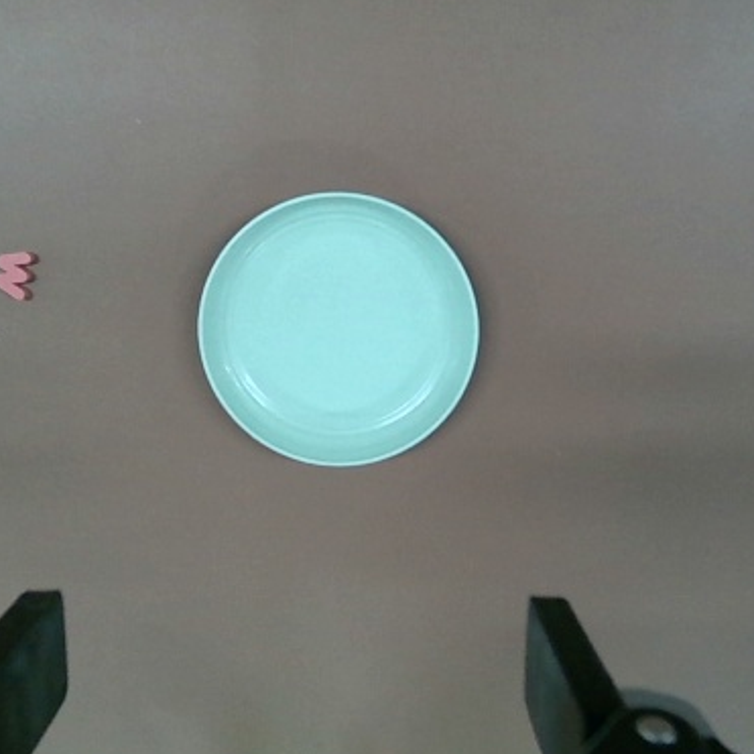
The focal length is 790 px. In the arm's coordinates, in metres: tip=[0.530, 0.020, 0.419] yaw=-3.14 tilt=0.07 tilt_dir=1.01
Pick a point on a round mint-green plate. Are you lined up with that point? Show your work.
Round mint-green plate: pixel (338, 330)
Where the gripper would land: (356, 308)
Error right in the picture ≈ -0.014 m
Error up in the picture ≈ -0.016 m
Picture right, in the arm's axes = (cos(yaw), sin(yaw)) = (cos(-3.14), sin(-3.14)) = (-1.000, -0.002)
Picture up, in the arm's axes = (-sin(yaw), cos(yaw)) = (0.002, -1.000)
Move = error right × picture right + error up × picture up = -0.014 × (-1.000, -0.002) + (-0.016) × (0.002, -1.000) = (0.014, 0.016) m
Target = tip + move = (0.530, 0.020) + (0.014, 0.016) = (0.544, 0.036) m
Distance to move = √(0.014² + 0.016²) = 0.021 m
Lined up (within 0.02 m)? 0.021 ≥ 0.02, so no
